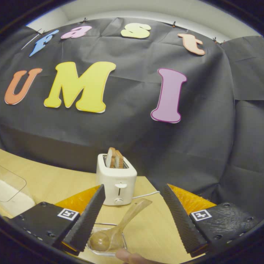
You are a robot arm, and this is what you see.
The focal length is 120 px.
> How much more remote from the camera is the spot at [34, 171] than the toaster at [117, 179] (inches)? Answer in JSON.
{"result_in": 4.1}
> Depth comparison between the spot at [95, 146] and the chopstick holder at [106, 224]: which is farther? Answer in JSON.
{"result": "spot at [95, 146]"}
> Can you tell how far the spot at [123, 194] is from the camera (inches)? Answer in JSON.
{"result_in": 12.5}
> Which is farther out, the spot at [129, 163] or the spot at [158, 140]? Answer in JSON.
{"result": "spot at [158, 140]"}
